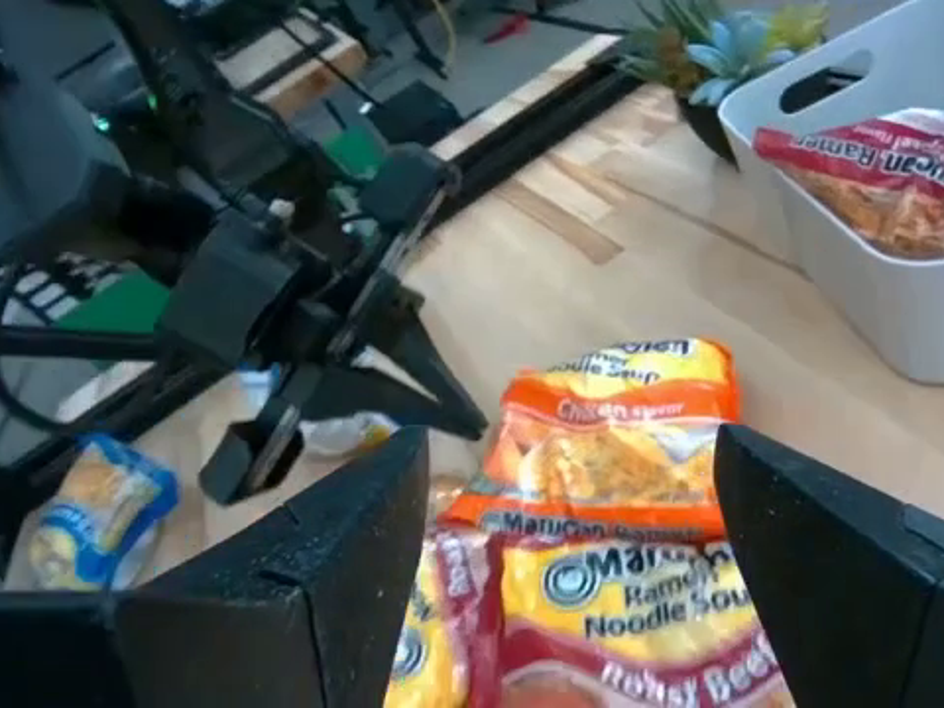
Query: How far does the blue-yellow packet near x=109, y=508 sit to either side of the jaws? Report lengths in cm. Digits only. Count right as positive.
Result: -29.7
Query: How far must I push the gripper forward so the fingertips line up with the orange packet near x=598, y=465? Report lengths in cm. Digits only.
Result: 14.8
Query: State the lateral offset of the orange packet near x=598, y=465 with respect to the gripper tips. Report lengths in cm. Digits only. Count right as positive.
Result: 2.0
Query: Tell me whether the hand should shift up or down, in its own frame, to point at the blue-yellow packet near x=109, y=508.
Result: down
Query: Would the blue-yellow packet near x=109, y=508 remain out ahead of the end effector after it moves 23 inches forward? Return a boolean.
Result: false
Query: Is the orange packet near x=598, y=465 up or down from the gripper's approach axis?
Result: down
